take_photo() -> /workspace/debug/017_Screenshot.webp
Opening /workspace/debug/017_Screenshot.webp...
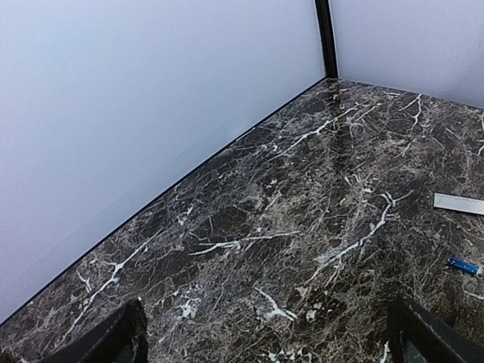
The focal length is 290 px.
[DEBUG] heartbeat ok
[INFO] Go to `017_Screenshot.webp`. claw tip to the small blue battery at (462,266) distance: 0.325 meters
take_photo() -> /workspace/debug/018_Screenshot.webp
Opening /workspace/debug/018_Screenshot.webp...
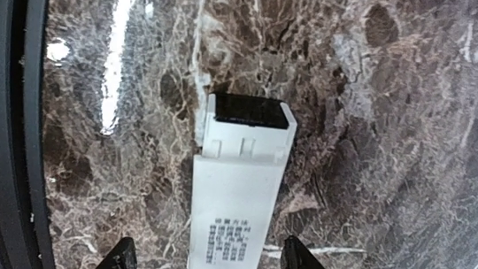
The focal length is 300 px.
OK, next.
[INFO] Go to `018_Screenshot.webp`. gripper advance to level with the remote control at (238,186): 0.011 meters
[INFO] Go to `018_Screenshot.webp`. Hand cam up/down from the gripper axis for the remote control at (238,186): up
